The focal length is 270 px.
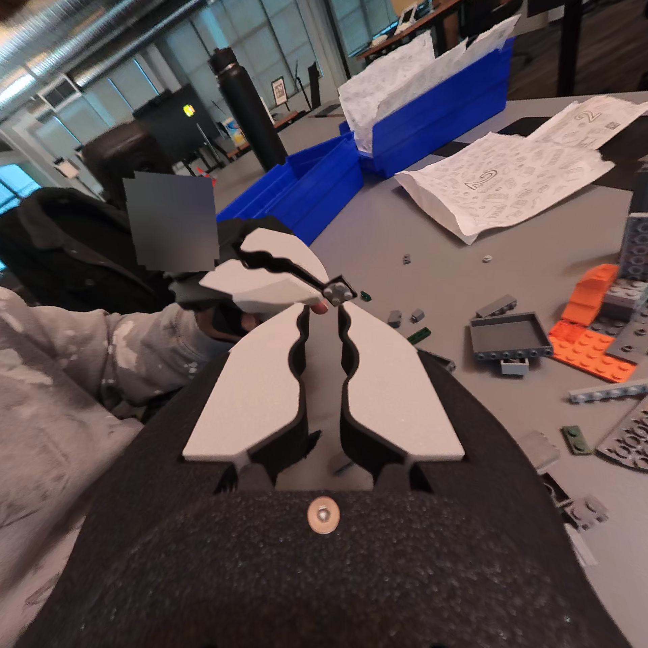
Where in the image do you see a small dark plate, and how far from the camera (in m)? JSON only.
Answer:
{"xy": [338, 291], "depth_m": 0.150}

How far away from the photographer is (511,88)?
8.690 feet

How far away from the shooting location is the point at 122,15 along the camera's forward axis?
3.659 m

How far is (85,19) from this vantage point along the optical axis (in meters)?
3.450

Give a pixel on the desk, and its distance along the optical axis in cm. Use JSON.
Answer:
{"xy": [456, 266], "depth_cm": 30.7}

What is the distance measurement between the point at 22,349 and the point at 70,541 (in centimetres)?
17.9

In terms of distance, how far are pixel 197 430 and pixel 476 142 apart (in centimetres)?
61.5

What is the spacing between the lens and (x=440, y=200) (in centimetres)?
35.7

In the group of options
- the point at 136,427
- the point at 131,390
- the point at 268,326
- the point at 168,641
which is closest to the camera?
the point at 168,641

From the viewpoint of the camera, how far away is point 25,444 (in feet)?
0.646

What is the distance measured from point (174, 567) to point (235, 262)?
0.171 meters

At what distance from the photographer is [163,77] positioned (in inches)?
192.32

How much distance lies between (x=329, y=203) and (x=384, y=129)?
0.161 metres

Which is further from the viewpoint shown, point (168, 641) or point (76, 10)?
point (76, 10)

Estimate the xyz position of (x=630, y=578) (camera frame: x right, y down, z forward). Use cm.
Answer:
(13.9, 11.5, 12.3)

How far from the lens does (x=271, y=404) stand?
0.248 feet

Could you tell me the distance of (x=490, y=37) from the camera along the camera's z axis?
443mm

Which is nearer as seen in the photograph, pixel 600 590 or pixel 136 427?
pixel 600 590

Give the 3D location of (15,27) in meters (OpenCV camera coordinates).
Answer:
(-3.603, -3.469, 3.178)
